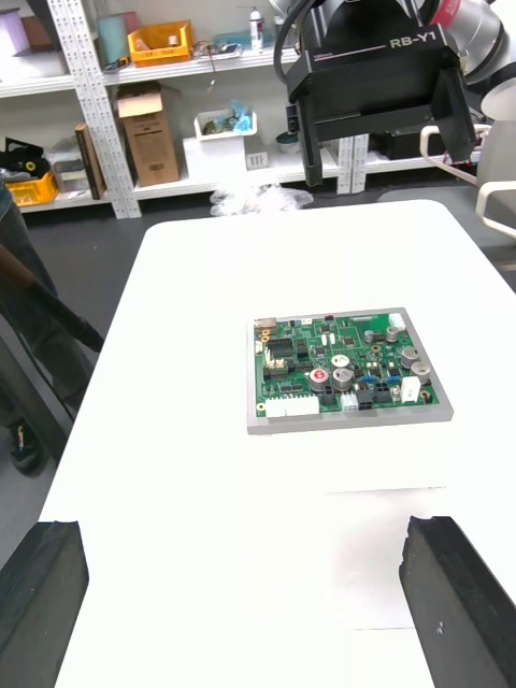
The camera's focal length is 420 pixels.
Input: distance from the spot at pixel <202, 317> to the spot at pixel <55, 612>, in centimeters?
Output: I get 69.9cm.
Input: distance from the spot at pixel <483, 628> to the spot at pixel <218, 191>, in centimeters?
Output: I get 261.3cm.
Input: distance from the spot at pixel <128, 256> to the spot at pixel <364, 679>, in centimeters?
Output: I get 216.1cm.
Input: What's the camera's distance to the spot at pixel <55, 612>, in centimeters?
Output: The camera is 8.9cm from the spot at pixel <55, 612>.
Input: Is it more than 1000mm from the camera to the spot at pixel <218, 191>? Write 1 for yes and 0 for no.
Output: 1
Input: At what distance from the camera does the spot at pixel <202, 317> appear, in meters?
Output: It's roughly 0.778m from the lens.
